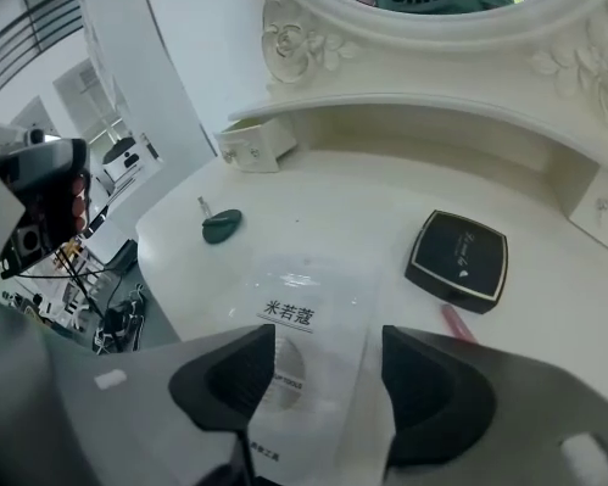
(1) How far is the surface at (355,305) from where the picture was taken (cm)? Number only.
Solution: 12.1
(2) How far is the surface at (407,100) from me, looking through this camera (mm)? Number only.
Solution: 133
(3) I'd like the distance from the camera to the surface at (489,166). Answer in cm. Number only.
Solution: 15.8
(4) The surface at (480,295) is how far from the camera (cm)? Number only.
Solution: 7.7
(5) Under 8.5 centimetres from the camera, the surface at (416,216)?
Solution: no
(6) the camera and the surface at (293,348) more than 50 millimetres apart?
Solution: yes
